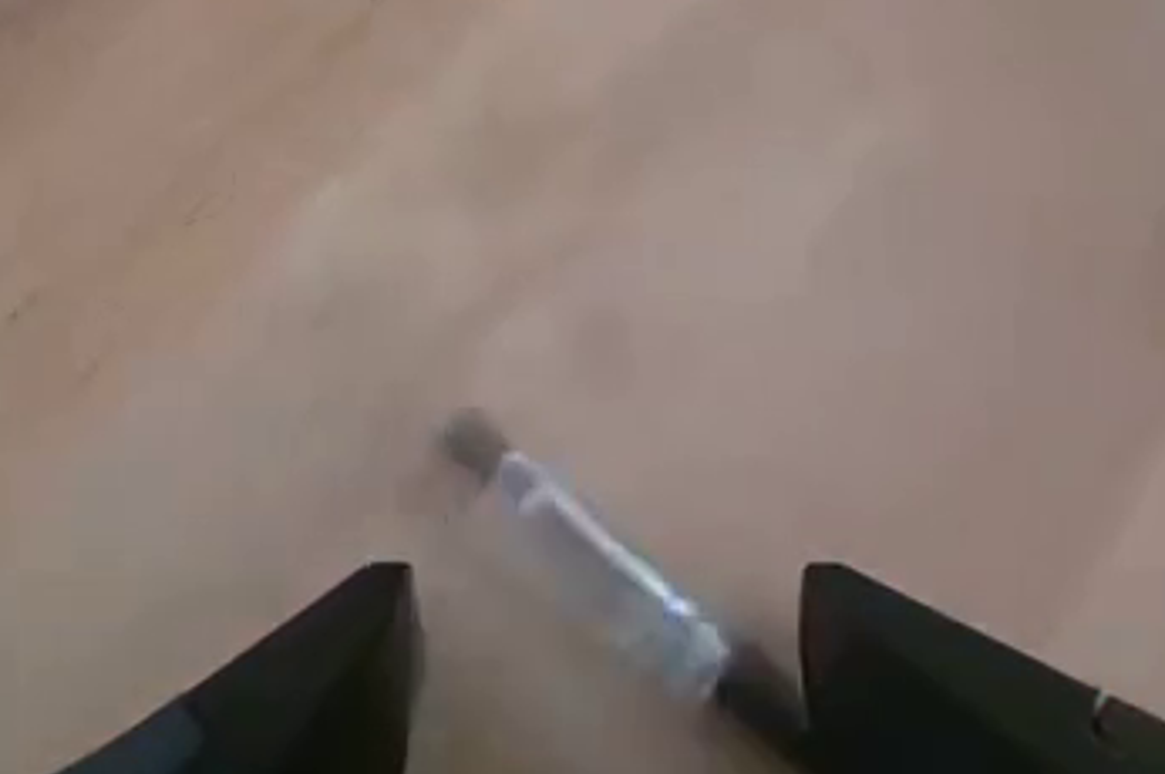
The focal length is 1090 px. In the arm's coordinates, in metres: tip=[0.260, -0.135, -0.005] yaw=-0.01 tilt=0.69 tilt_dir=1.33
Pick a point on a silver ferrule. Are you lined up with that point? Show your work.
Silver ferrule: pixel (587, 556)
Where the gripper would land, going straight down: (594, 629)
Gap right in the image ≈ 0.000 m
Gap up in the image ≈ 0.008 m
Image right, in the arm's axes = (cos(yaw), sin(yaw)) = (cos(-0.01), sin(-0.01)) = (1.000, -0.010)
Image up, in the arm's axes = (-sin(yaw), cos(yaw)) = (0.010, 1.000)
Move = gap right · image right + gap up · image up = 0.000 · (1.000, -0.010) + 0.008 · (0.010, 1.000) = (0.000, 0.008) m
Goal = tip + move = (0.260, -0.135) + (0.000, 0.008) = (0.260, -0.127) m
Distance to move = √(0.000² + 0.008²) = 0.008 m
Lined up (within 0.02 m)? 0.008 < 0.02, so yes
